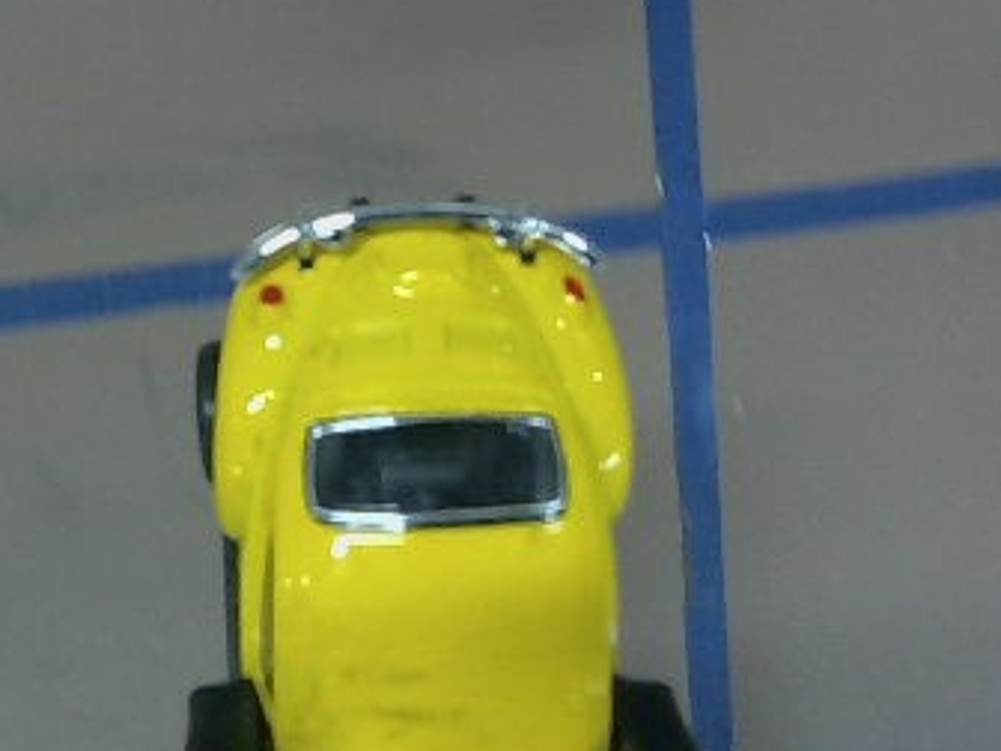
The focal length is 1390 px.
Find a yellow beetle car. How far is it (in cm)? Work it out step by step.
Location: (418, 418)
Endpoints: (236, 593), (615, 593)
Apparent span = 615 - 236 = 379 px
True span ≈ 4.1 cm
Depth = focal length × true span / apparent span = 1390 × 4.1 / 379 = 15.0 cm
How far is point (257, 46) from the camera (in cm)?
30.4
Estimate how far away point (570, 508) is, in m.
0.15
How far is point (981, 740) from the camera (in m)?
0.36
